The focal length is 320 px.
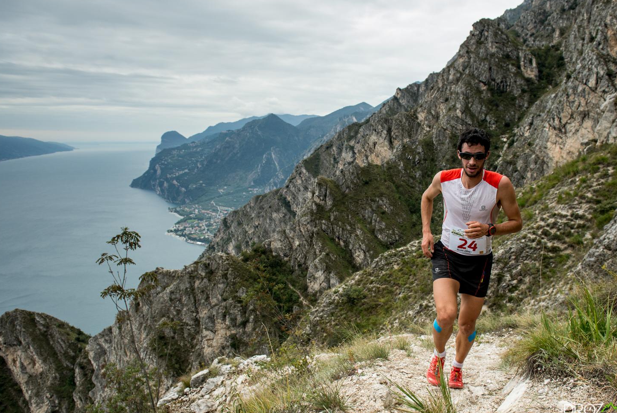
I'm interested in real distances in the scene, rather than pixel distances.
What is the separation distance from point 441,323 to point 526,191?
15388 mm

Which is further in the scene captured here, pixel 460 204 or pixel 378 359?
pixel 378 359

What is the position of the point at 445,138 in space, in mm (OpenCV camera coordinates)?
(27547, -13660, 63643)

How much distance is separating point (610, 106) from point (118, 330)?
50.3m

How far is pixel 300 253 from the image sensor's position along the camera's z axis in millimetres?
50675

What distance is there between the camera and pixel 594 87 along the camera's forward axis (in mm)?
36064

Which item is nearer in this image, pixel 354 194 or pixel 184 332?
pixel 184 332

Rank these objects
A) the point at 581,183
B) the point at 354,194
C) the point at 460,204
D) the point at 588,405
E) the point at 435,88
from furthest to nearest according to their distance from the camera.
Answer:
the point at 435,88, the point at 354,194, the point at 581,183, the point at 460,204, the point at 588,405

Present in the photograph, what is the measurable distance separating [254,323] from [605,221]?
108 feet

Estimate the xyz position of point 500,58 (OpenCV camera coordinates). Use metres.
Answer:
(40.18, -30.85, 66.29)

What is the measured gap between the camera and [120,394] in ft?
49.6

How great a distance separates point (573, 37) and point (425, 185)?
40991 millimetres

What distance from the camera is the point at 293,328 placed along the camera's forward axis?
6.70 meters

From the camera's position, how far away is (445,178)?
3.66 meters

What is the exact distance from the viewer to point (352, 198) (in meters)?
56.6

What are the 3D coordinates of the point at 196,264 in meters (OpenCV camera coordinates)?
(-14.44, 7.46, 40.62)

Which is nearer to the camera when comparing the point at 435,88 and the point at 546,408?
the point at 546,408

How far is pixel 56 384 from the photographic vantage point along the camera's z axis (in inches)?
1801

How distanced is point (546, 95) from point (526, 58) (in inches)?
572

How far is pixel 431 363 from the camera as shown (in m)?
3.71

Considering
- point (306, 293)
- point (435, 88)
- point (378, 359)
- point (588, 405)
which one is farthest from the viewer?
point (435, 88)

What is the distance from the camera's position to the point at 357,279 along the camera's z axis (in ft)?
78.2

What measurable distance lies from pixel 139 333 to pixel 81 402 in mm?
15562
